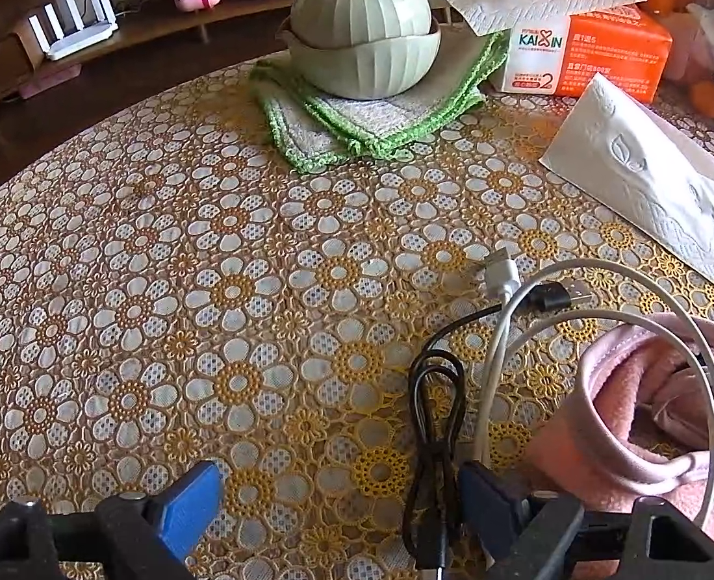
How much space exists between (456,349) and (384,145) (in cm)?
12.4

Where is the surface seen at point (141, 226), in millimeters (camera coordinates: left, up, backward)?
(118, 37, -248)

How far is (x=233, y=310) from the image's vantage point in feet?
0.70

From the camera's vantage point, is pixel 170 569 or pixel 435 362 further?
pixel 435 362

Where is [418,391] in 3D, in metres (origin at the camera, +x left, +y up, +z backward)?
(-0.024, -0.039, -0.182)

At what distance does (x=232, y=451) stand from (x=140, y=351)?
67 mm

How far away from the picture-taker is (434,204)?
0.25 meters

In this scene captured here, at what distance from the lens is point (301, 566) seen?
0.483ft

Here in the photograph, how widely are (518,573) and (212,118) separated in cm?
31.7

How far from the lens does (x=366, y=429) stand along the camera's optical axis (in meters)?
0.18

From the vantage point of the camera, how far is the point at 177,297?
0.22m

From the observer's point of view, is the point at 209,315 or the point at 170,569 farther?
the point at 209,315

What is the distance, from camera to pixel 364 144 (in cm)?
25.9

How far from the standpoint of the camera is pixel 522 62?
28.1cm

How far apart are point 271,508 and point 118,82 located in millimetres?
1570

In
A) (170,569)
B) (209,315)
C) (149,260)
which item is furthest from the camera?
(149,260)

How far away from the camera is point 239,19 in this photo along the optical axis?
4.903ft

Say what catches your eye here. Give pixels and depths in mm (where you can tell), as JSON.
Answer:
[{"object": "white cable", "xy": [594, 314]}, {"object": "black cable", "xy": [431, 440]}, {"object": "worktop", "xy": [115, 309], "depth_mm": 216}]
